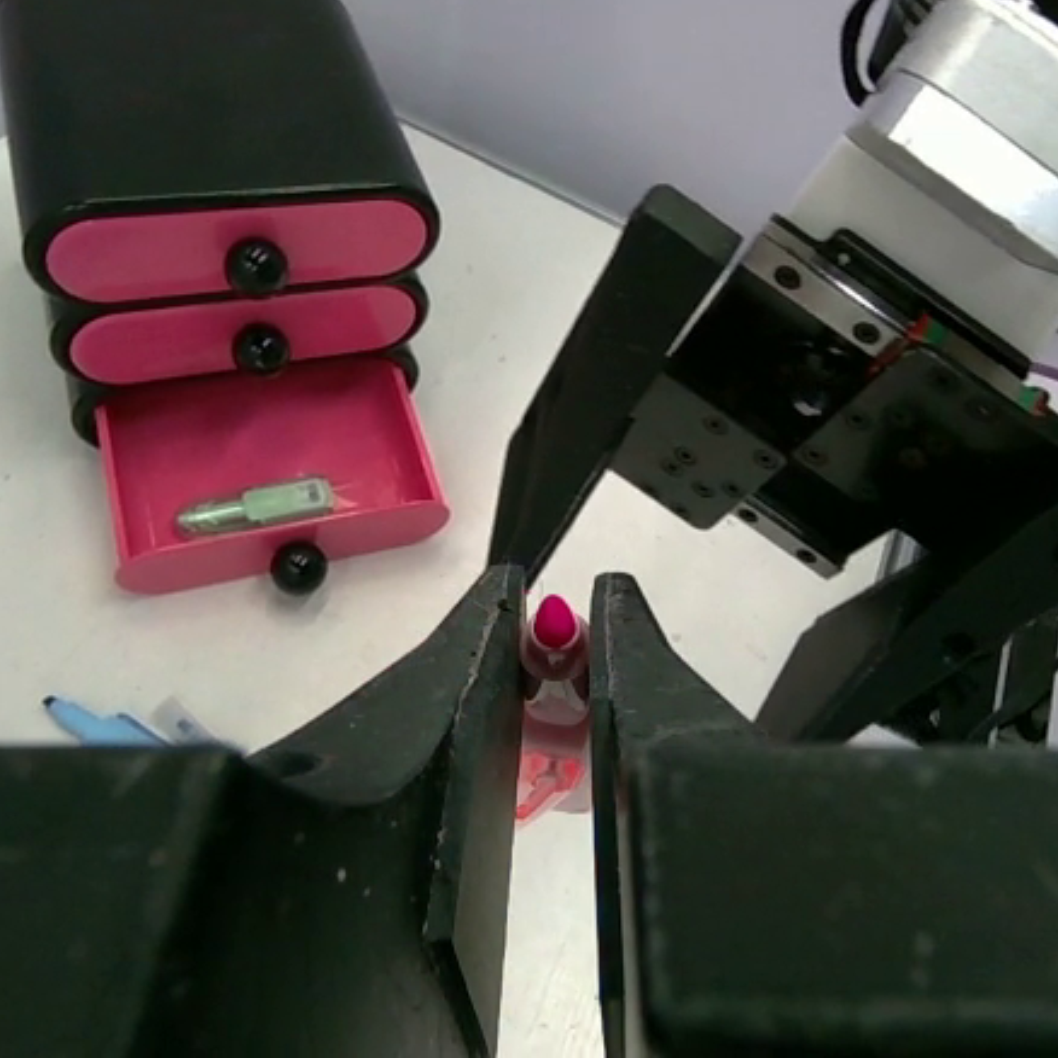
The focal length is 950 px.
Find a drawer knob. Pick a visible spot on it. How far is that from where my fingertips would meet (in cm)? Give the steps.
Where the fingertips would meet: pixel (561, 594), depth ≈ 14.9 cm
Drawer knob: pixel (257, 266), depth ≈ 45.2 cm
Forward = object depth - fingertip depth = 45.2 - 14.9 = 30.3 cm
Right of the fingertips ≈ -15.6 cm
Down from the fingertips ≈ -12.2 cm
Straight-line distance = √(forward² + right² + down²) = √(30.3² + (-15.6)² + (-12.2)²) = 36.2 cm
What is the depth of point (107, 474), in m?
0.497
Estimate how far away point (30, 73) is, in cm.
46.1
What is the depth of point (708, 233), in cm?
18.0
